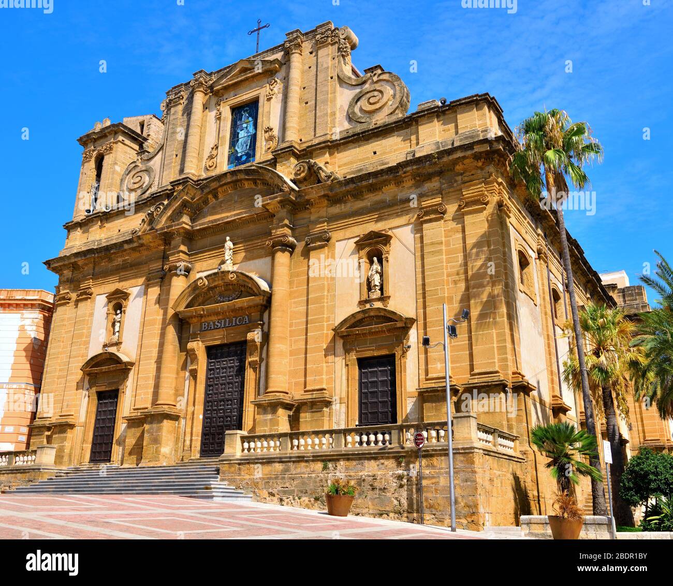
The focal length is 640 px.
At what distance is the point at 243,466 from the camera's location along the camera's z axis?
60.5ft

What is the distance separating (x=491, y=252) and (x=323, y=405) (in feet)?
24.1

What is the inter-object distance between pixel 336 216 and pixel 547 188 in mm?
7553

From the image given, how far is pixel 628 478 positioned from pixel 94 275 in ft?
78.2

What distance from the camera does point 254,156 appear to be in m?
27.4

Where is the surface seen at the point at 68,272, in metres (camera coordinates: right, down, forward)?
(-13.00, -0.99, 30.83)

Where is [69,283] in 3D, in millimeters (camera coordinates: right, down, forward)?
(-12840, -436, 30578)

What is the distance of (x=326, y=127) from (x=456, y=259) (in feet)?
27.7

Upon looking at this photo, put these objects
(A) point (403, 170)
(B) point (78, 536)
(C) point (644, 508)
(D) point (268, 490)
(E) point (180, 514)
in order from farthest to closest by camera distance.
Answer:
(C) point (644, 508) → (A) point (403, 170) → (D) point (268, 490) → (E) point (180, 514) → (B) point (78, 536)

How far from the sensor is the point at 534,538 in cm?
1402

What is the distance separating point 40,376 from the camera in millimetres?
32188

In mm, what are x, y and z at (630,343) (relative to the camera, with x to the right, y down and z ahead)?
(11208, 1942, 24203)

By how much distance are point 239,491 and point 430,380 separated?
6.48m

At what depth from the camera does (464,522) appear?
14.5 m

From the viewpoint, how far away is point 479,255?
20125 mm

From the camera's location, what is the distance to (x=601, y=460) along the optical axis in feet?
59.4

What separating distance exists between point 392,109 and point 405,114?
71cm

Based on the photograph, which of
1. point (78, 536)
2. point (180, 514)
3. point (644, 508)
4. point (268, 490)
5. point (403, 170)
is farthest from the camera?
point (644, 508)

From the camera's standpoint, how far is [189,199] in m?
26.8

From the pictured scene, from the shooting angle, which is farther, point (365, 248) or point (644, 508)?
point (644, 508)

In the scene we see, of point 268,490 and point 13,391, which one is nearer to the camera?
point 268,490

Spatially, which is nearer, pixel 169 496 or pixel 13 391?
pixel 169 496

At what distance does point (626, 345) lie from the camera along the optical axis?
22.8m
